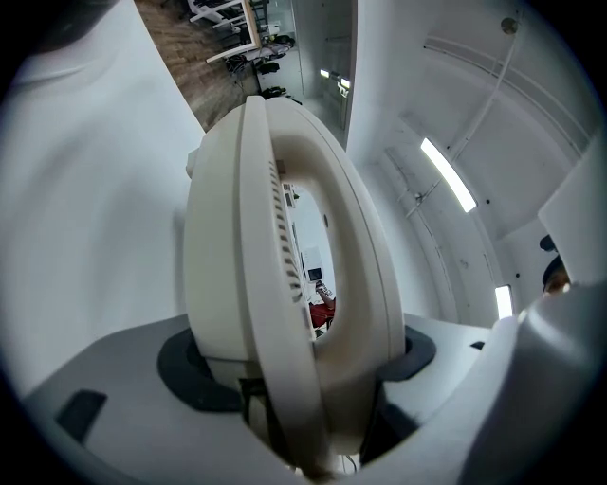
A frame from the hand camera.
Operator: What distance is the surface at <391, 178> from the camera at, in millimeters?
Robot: 2746mm or so.
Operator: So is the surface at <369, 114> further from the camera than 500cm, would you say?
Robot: No
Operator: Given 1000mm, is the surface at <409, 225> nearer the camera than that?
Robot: No
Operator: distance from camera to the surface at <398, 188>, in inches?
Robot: About 101.5in from the camera.
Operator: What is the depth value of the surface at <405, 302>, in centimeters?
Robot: The camera is 200.1cm from the surface at <405, 302>.
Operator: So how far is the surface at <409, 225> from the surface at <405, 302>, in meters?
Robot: 1.444m
